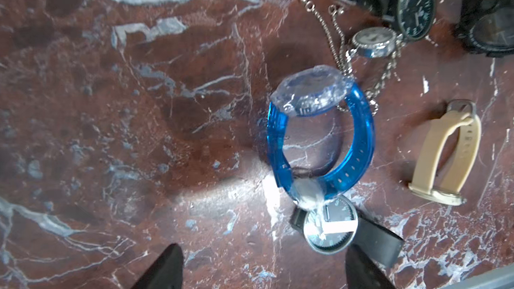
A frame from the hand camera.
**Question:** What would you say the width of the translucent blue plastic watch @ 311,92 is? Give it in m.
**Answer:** 0.065 metres

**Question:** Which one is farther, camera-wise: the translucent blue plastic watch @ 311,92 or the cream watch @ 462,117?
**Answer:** the cream watch

